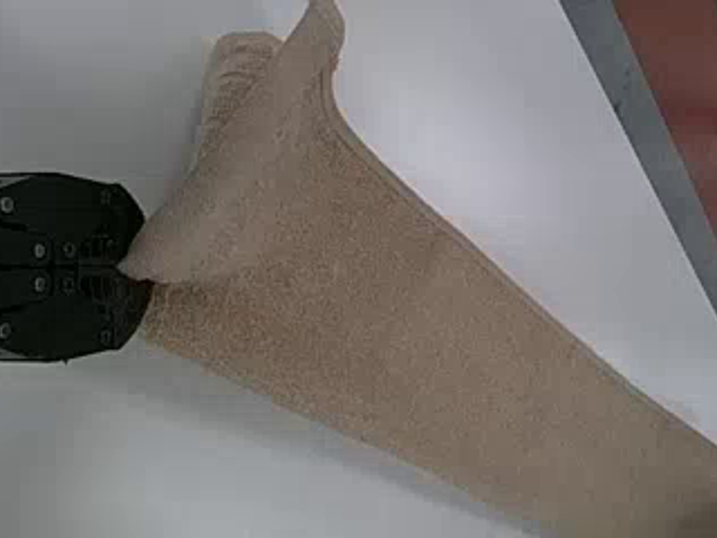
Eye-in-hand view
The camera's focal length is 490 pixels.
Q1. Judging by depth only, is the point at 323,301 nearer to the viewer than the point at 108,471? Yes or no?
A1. no

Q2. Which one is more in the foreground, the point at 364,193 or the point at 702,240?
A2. the point at 364,193

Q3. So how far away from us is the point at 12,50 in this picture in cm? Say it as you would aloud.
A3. twenty centimetres

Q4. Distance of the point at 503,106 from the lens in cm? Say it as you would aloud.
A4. forty centimetres

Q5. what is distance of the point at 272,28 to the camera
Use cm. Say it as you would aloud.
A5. twenty-eight centimetres

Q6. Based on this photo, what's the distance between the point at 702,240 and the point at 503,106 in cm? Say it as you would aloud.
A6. two hundred eighty-eight centimetres

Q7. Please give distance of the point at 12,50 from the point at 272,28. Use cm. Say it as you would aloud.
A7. fourteen centimetres

